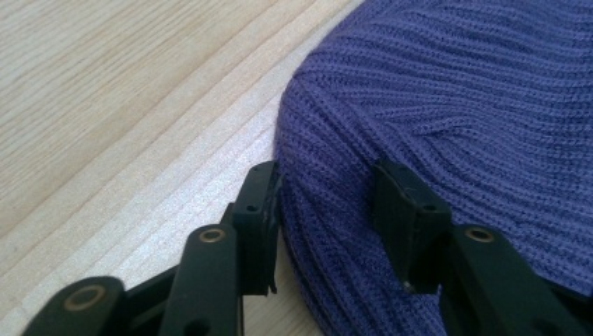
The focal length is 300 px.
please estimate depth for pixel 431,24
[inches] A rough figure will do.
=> 4
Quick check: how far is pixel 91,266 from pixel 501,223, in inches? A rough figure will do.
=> 6
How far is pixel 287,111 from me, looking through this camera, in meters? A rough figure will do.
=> 0.10
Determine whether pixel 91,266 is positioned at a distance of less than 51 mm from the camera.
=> No.
